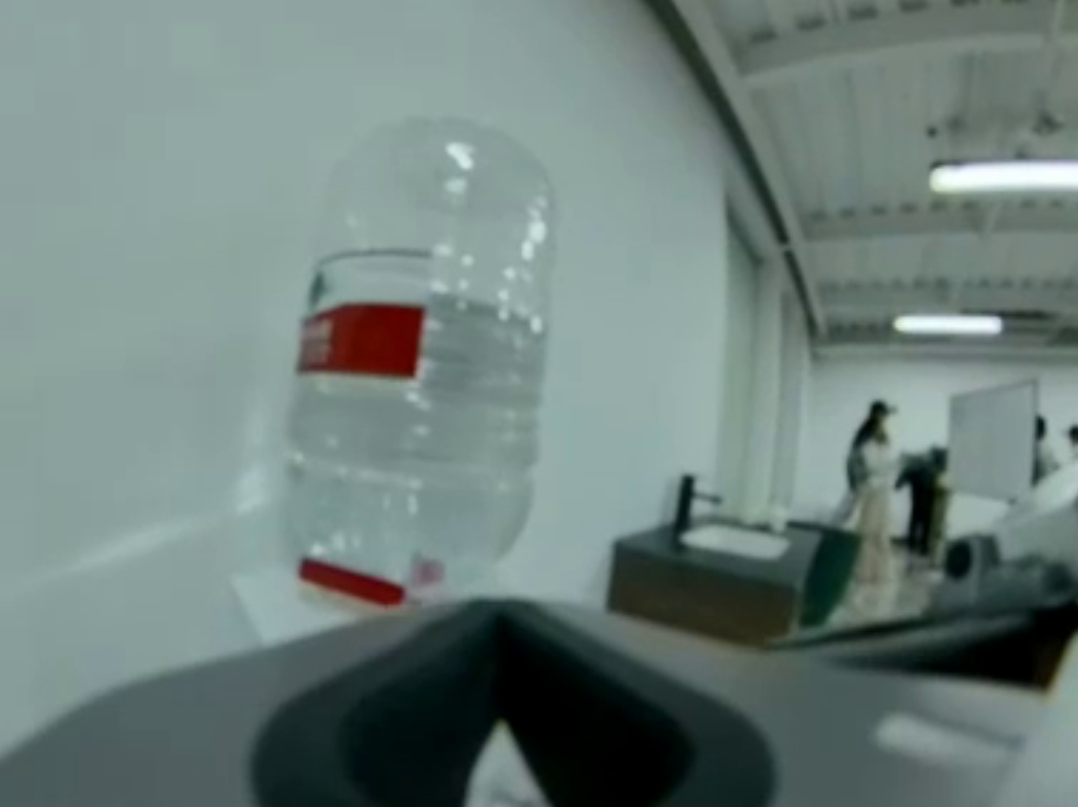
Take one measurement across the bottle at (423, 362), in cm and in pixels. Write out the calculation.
Actual size ≈ 20.3 cm
Edges: (300, 353), (541, 371)
Apparent size = √((541 - 300)² + (371 - 353)²) = 242 px
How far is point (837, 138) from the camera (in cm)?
182.3
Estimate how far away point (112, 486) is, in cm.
35.7
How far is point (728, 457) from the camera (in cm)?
244.9
